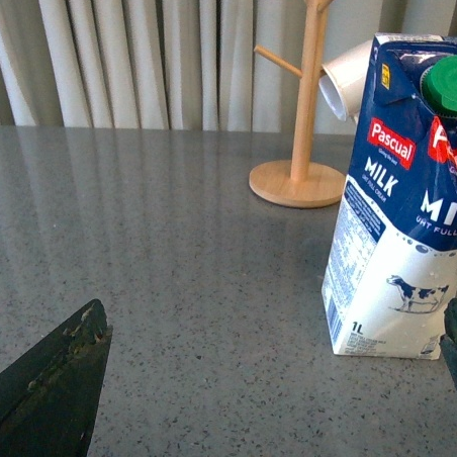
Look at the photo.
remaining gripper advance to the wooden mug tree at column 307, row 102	382 millimetres.
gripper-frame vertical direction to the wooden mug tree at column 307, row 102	Down.
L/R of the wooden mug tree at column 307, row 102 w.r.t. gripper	Right.
